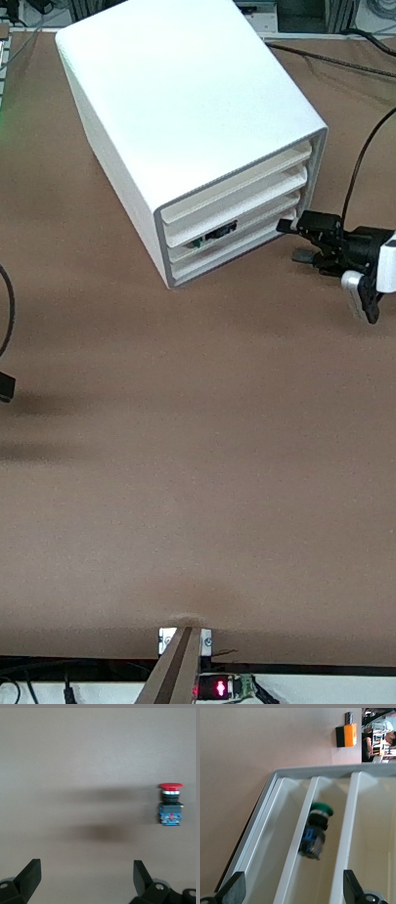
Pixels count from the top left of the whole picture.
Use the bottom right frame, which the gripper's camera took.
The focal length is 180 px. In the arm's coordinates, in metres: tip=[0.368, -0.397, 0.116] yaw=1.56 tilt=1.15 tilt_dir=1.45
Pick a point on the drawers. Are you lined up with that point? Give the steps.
Drawers: pixel (291, 889)
Going straight down, the gripper lands at: (203, 853)
Offset right in the image ~ 0.042 m
Offset up in the image ~ -0.050 m
Image right, in the arm's axes = (cos(yaw), sin(yaw)) = (cos(1.56), sin(1.56)) = (0.011, 1.000)
Image up, in the arm's axes = (-sin(yaw), cos(yaw)) = (-1.000, 0.011)
Move = offset right * image right + offset up * image up = 0.042 * (0.011, 1.000) + (-0.050) * (-1.000, 0.011) = (0.050, 0.041) m
Target = tip + move = (0.368, -0.397) + (0.050, 0.041) = (0.418, -0.356) m
Distance to move = sqrt(0.050**2 + 0.041**2) = 0.065 m
Lined up (within 0.02 m)? 0.065 >= 0.02, so no
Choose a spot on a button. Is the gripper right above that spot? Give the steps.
Button: pixel (315, 833)
Going straight down, the gripper lands at: (203, 853)
Offset right in the image ~ 0.091 m
Offset up in the image ~ 0.009 m
Image right, in the arm's axes = (cos(yaw), sin(yaw)) = (cos(1.56), sin(1.56)) = (0.011, 1.000)
Image up, in the arm's axes = (-sin(yaw), cos(yaw)) = (-1.000, 0.011)
Move = offset right * image right + offset up * image up = 0.091 * (0.011, 1.000) + 0.009 * (-1.000, 0.011) = (-0.008, 0.091) m
Target = tip + move = (0.368, -0.397) + (-0.008, 0.091) = (0.360, -0.306) m
Distance to move = sqrt((-0.008)**2 + 0.091**2) = 0.091 m
Lined up (within 0.02 m)? 0.091 >= 0.02, so no
